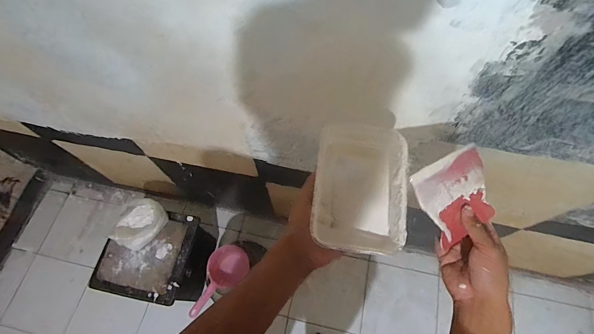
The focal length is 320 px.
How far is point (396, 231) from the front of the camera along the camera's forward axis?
15.97 inches

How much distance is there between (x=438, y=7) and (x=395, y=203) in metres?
0.242

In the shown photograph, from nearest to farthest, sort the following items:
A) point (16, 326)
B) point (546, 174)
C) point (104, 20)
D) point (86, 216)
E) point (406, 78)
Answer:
1. point (406, 78)
2. point (104, 20)
3. point (546, 174)
4. point (16, 326)
5. point (86, 216)

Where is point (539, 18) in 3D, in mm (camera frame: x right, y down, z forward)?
(272, -166, 358)

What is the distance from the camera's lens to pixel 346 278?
1.327 meters

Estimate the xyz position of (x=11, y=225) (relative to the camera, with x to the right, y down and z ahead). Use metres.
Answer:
(-1.210, 0.246, 1.353)

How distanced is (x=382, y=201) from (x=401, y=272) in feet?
3.496

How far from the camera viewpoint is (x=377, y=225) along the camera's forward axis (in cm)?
43.1

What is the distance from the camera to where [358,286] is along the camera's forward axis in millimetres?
1321

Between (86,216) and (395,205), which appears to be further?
(86,216)

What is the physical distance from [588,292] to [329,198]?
4.720 feet

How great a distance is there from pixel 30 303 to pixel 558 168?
1792mm

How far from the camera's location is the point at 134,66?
605 mm

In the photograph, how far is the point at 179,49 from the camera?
539 mm

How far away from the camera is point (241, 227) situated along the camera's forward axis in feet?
4.804

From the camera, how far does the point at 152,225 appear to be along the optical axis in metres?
1.023

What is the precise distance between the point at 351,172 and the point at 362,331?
109.2 cm

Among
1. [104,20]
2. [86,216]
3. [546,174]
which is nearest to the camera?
[104,20]

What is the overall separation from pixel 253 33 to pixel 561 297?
1.566 m

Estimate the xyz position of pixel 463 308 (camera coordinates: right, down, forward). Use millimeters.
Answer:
(208, 177, 399)

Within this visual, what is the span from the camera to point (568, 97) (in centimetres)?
45.9

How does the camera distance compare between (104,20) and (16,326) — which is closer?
(104,20)
